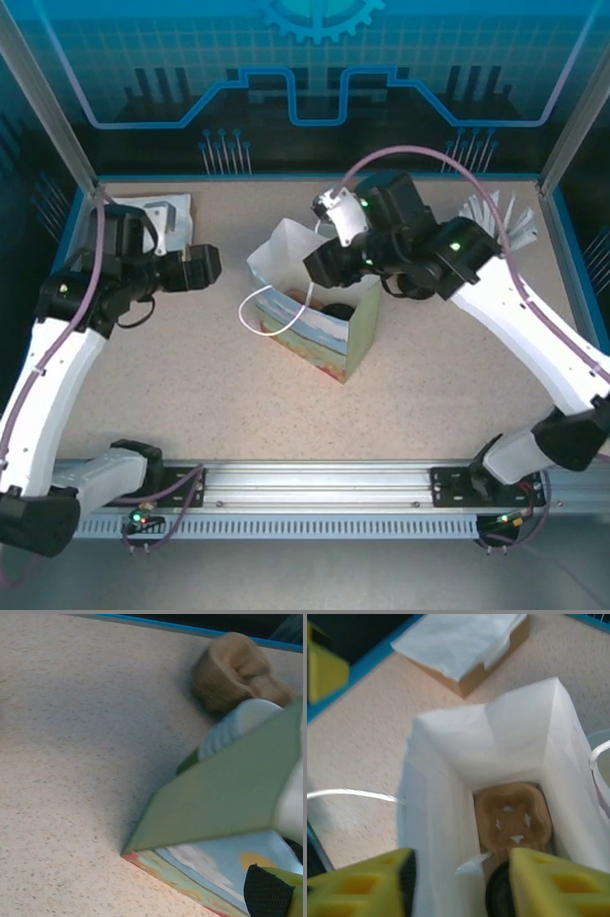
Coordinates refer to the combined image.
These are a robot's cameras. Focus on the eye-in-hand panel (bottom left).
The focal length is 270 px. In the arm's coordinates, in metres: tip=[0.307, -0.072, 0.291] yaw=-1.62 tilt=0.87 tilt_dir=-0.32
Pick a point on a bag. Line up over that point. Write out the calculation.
Bag: pixel (227, 788)
Going straight down, the gripper lands at: (53, 880)
Gap right in the picture ≈ 0.110 m
Gap up in the picture ≈ 0.067 m
Picture right, in the arm's axes = (cos(yaw), sin(yaw)) = (cos(-1.62), sin(-1.62)) = (-0.049, -0.999)
Picture up, in the arm's axes = (-sin(yaw), cos(yaw)) = (0.999, -0.049)
Move = gap right × picture right + gap up × picture up = 0.110 × (-0.049, -0.999) + 0.067 × (0.999, -0.049) = (0.062, -0.113) m
Goal = tip + move = (0.307, -0.072) + (0.062, -0.113) = (0.369, -0.185) m
Length of the move = √(0.062² + (-0.113)²) = 0.129 m
Lined up before the move (within 0.02 m)? 0.129 ≥ 0.02, so no
